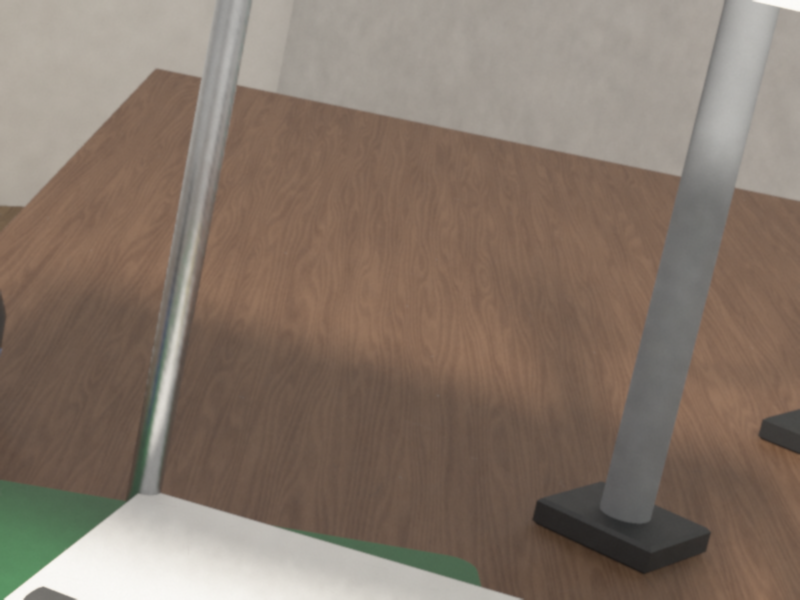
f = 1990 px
(1) Estimate the camera's range to the point at (627, 252).
Solution: 1.72 m
(2) Estimate the camera's range to the point at (462, 322).
Solution: 1.38 m
(3) Estimate the camera's range to the point at (230, 580).
Solution: 0.86 m
(4) Estimate the camera's range to the point at (181, 68).
Solution: 4.54 m
(5) Estimate the camera's range to the point at (515, 156).
Solution: 2.06 m
(6) Estimate the camera's range to the point at (185, 387).
Solution: 1.12 m
(7) If I'm looking through this camera, how far away is the point at (221, 557)?
Solution: 0.88 m
